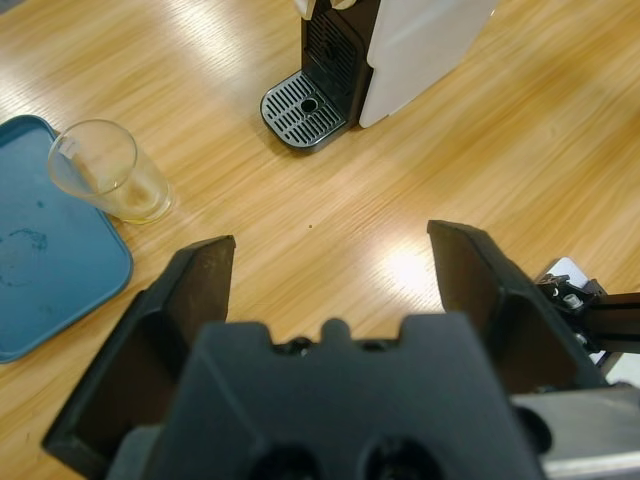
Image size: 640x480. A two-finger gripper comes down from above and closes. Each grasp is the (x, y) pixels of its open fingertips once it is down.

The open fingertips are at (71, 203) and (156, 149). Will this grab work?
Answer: Yes

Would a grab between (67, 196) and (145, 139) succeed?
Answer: Yes

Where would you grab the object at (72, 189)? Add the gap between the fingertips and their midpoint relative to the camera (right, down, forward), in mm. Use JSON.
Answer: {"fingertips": [[74, 207], [146, 137]], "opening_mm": 90, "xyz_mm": [-199, -81, 273]}

